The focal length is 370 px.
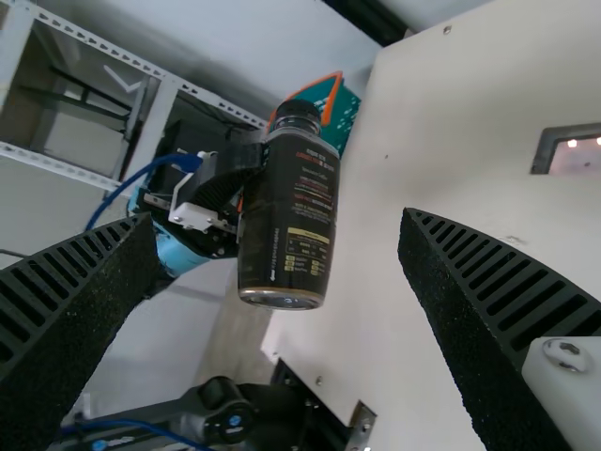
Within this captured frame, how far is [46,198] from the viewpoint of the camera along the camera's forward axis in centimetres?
186.1

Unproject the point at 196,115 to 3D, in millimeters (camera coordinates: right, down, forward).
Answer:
(-375, -393, 1317)

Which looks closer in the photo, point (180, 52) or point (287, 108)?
point (287, 108)

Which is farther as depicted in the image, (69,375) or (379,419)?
(379,419)

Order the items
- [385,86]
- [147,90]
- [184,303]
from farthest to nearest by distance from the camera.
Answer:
[184,303]
[147,90]
[385,86]

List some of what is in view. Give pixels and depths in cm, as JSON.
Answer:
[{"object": "coffee bottle", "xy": [290, 220], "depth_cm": 24.8}]

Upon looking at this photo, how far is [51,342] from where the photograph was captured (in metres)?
0.071

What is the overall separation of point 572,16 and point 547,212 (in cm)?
22.2

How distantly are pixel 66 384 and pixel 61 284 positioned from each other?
2.1 centimetres

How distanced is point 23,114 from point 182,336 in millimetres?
1645

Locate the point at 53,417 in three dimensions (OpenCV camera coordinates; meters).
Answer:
(-0.050, 0.039, 0.074)

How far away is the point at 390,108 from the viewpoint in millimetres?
620

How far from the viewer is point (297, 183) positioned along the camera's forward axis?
0.259 m

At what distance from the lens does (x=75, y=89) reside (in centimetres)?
137.2

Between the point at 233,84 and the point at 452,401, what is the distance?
122.0 cm

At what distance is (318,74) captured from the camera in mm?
1001

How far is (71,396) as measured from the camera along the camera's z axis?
80 millimetres

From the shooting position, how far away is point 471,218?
0.422m
